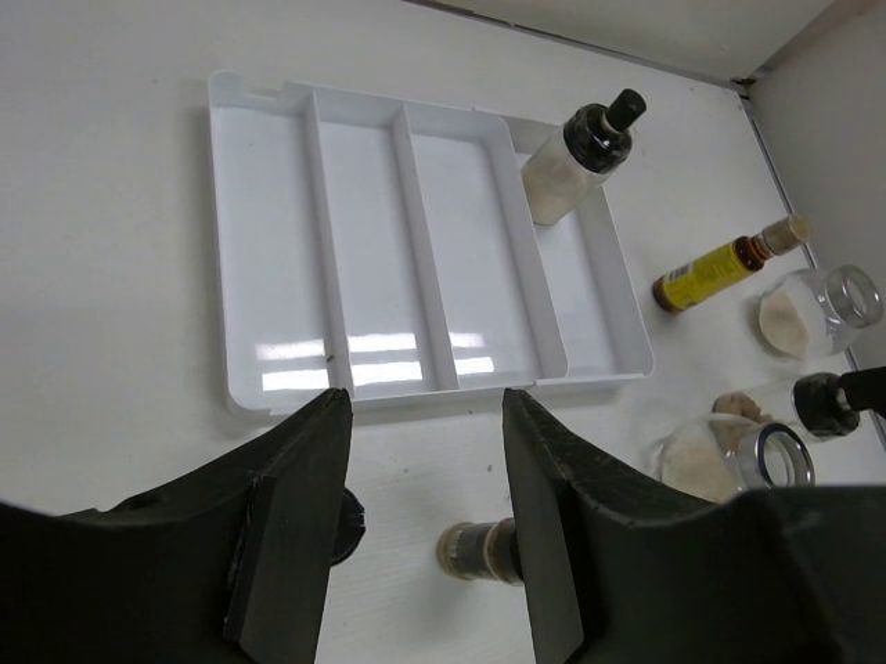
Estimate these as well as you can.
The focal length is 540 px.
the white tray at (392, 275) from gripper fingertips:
0.307 m
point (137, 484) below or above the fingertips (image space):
below
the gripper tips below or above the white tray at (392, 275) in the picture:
below
